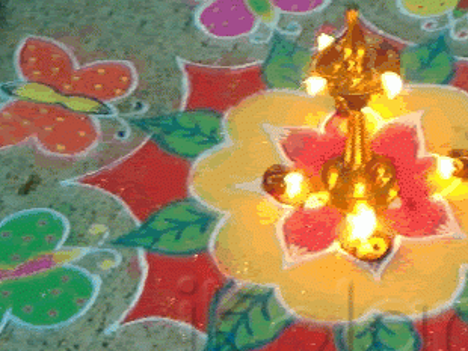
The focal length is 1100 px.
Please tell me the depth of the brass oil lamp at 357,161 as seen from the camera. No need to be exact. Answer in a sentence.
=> The z-distance from the camera to the brass oil lamp at 357,161 is 1.24 meters.
